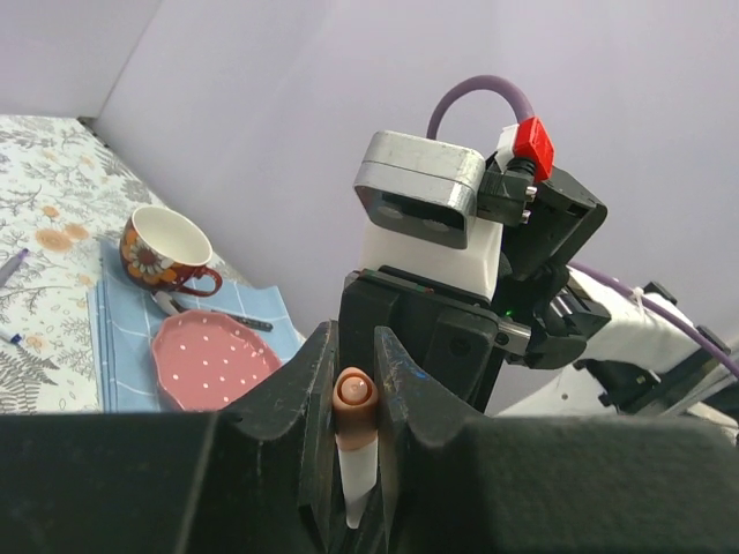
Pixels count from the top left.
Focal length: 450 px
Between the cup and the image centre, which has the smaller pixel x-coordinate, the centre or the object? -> the object
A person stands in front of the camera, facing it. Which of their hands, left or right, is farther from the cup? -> left
